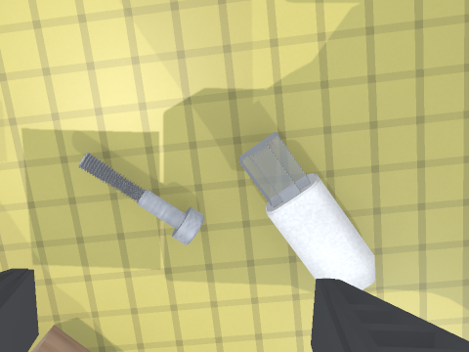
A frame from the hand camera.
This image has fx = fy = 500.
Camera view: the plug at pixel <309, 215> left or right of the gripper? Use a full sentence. The lateral correction needed for the plug at pixel <309, 215> is to the right.
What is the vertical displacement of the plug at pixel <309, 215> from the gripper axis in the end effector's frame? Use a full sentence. Looking through the wrist camera, the vertical separation between the gripper's forward line and the plug at pixel <309, 215> is 1.3 cm up.
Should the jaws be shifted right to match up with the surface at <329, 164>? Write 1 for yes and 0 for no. 1
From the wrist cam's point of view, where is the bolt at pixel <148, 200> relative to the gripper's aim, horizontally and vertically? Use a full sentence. You point straight at the bolt at pixel <148, 200> after moving 0.9 cm left and 1.5 cm up.
